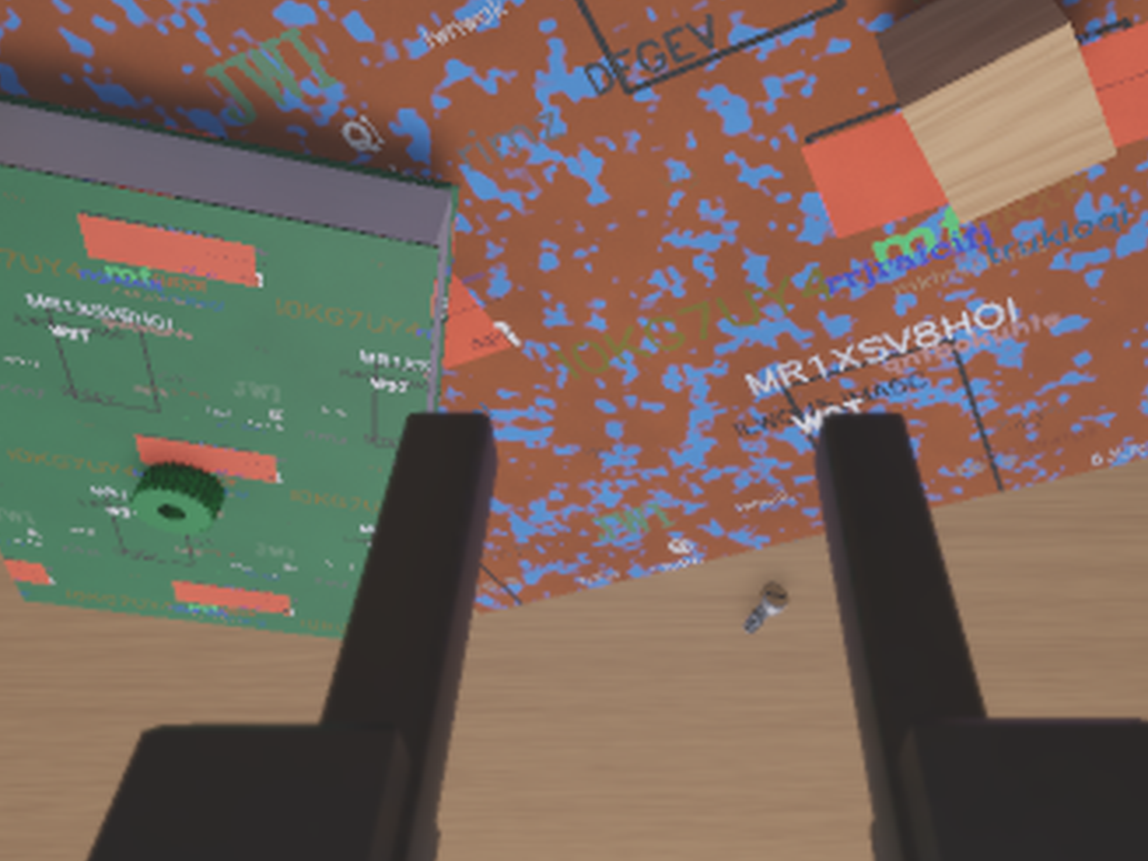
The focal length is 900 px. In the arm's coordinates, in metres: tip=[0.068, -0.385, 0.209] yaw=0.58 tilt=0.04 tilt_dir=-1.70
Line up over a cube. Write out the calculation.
Cube: pixel (995, 89)
Where the gripper would land: (671, 8)
Error right in the picture ≈ 0.064 m
Error up in the picture ≈ -0.001 m
Picture right, in the arm's axes = (cos(yaw), sin(yaw)) = (cos(0.58), sin(0.58)) = (0.836, 0.548)
Picture up, in the arm's axes = (-sin(yaw), cos(yaw)) = (-0.548, 0.836)
Move = error right × picture right + error up × picture up = 0.064 × (0.836, 0.548) + (-0.001) × (-0.548, 0.836) = (0.054, 0.034) m
New position = tip + move = (0.068, -0.385) + (0.054, 0.034) = (0.122, -0.351) m
Distance to move = √(0.054² + 0.034²) = 0.064 m
Already lined up (within 0.02 m)? 0.064 ≥ 0.02, so no
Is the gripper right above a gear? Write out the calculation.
Gear: pixel (176, 498)
Where the gripper would land: (671, 8)
Error right in the picture ≈ -0.144 m
Error up in the picture ≈ -0.135 m
Picture right, in the arm's axes = (cos(yaw), sin(yaw)) = (cos(0.58), sin(0.58)) = (0.836, 0.548)
Picture up, in the arm's axes = (-sin(yaw), cos(yaw)) = (-0.548, 0.836)
Move = error right × picture right + error up × picture up = -0.144 × (0.836, 0.548) + (-0.135) × (-0.548, 0.836) = (-0.046, -0.192) m
New position = tip + move = (0.068, -0.385) + (-0.046, -0.192) = (0.022, -0.577) m
Distance to move = √((-0.046)² + (-0.192)²) = 0.197 m
Lined up (within 0.02 m)? 0.197 ≥ 0.02, so no
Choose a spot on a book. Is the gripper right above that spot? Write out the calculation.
Book: pixel (148, 337)
Where the gripper would land: (671, 8)
Error right in the picture ≈ -0.134 m
Error up in the picture ≈ -0.079 m
Picture right, in the arm's axes = (cos(yaw), sin(yaw)) = (cos(0.58), sin(0.58)) = (0.836, 0.548)
Picture up, in the arm's axes = (-sin(yaw), cos(yaw)) = (-0.548, 0.836)
Move = error right × picture right + error up × picture up = -0.134 × (0.836, 0.548) + (-0.079) × (-0.548, 0.836) = (-0.069, -0.139) m
New position = tip + move = (0.068, -0.385) + (-0.069, -0.139) = (-0.001, -0.524) m
Distance to move = √((-0.069)² + (-0.139)²) = 0.155 m
Lined up (within 0.02 m)? 0.155 ≥ 0.02, so no
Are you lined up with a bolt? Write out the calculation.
Bolt: pixel (771, 600)
Where the gripper would land: (671, 8)
Error right in the picture ≈ 0.042 m
Error up in the picture ≈ -0.237 m
Picture right, in the arm's axes = (cos(yaw), sin(yaw)) = (cos(0.58), sin(0.58)) = (0.836, 0.548)
Picture up, in the arm's axes = (-sin(yaw), cos(yaw)) = (-0.548, 0.836)
Move = error right × picture right + error up × picture up = 0.042 × (0.836, 0.548) + (-0.237) × (-0.548, 0.836) = (0.165, -0.175) m
New position = tip + move = (0.068, -0.385) + (0.165, -0.175) = (0.233, -0.560) m
Distance to move = √(0.165² + (-0.175)²) = 0.241 m
Lined up (within 0.02 m)? 0.241 ≥ 0.02, so no
